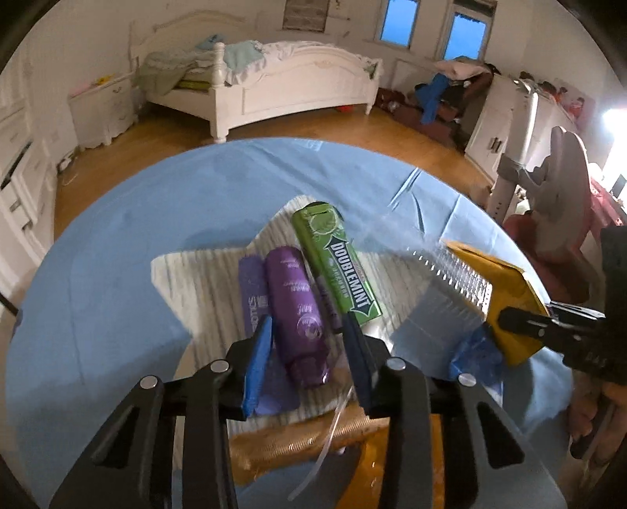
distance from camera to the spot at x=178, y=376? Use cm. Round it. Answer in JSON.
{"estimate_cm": 11}
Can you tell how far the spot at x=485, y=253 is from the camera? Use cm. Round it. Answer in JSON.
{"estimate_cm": 20}
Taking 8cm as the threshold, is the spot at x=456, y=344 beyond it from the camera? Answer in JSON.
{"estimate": true}
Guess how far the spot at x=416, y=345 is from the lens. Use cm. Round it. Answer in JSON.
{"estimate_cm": 14}
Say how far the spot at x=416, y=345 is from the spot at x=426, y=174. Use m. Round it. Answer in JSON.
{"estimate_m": 0.23}
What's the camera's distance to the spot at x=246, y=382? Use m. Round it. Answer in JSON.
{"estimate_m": 0.07}
